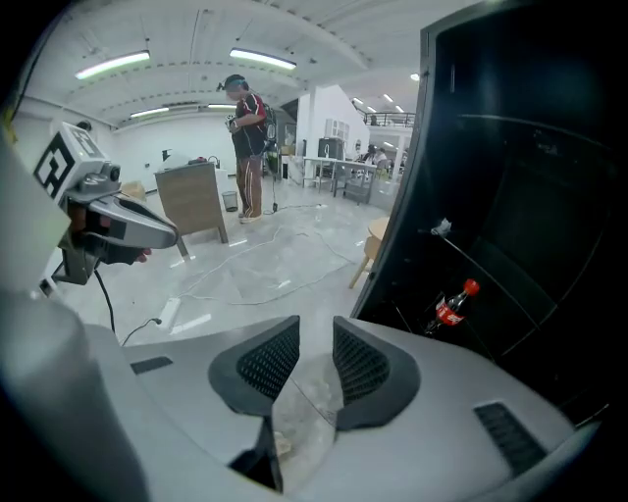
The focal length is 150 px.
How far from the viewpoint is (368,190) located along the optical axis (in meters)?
2.709

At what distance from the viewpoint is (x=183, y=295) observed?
774mm

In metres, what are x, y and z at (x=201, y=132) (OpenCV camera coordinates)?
(-3.272, -3.325, 3.002)

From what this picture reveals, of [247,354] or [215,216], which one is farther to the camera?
[215,216]

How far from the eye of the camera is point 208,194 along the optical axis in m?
1.013

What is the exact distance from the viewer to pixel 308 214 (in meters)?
2.093

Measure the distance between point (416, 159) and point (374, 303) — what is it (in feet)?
1.073

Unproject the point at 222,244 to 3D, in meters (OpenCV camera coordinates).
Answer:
(-0.902, -0.034, 1.305)

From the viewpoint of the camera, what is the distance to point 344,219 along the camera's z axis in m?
2.039

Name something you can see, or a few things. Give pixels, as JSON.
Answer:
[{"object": "bottle", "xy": [451, 306]}]

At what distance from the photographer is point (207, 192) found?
1.001 meters

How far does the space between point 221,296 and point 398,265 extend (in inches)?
38.66

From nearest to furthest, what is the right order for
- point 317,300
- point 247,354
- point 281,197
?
1. point 247,354
2. point 317,300
3. point 281,197

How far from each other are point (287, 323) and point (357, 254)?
1.307m

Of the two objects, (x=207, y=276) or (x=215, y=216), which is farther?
(x=215, y=216)

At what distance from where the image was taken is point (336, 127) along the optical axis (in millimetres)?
3560

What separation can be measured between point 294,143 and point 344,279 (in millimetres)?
4817

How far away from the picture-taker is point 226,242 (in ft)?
4.351
